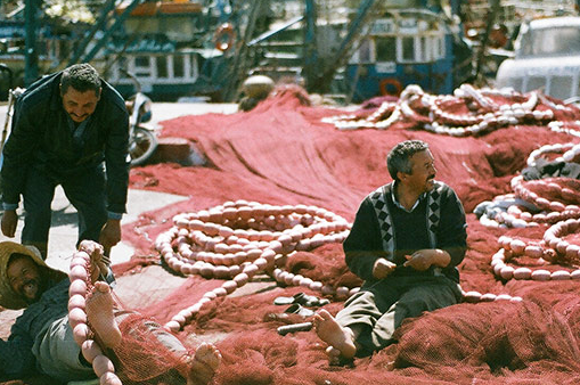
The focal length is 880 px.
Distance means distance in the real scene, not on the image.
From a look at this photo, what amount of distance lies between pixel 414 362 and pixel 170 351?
1.04 m

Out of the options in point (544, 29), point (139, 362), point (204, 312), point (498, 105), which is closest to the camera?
point (139, 362)

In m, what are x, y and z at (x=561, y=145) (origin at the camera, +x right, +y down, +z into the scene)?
(2.71, -0.47, 8.71)

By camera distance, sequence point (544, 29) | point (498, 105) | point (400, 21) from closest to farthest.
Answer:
point (498, 105), point (544, 29), point (400, 21)

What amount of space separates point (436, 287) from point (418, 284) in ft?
0.31

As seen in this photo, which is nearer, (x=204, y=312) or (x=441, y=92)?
(x=204, y=312)

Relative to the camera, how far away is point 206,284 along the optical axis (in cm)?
557

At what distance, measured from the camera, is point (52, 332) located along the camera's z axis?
3.84 meters

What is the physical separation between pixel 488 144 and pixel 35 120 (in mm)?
5863

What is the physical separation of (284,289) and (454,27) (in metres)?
23.8

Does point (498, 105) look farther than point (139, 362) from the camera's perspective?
Yes

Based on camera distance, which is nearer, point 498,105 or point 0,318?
point 0,318

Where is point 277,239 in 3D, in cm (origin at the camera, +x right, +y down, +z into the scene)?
(-9, 33, 620)

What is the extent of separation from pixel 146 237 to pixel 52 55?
24.3 metres

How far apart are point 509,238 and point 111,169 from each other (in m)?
2.65

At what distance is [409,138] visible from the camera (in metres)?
9.84

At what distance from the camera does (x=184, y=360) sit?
11.5 ft

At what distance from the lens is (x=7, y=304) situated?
14.1 ft

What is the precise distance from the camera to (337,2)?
34.7 m

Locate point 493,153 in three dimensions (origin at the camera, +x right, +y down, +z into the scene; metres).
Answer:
(2.07, -0.40, 8.90)

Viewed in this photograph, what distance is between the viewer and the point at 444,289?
4518mm

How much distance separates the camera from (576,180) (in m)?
7.34

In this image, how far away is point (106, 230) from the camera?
16.7ft
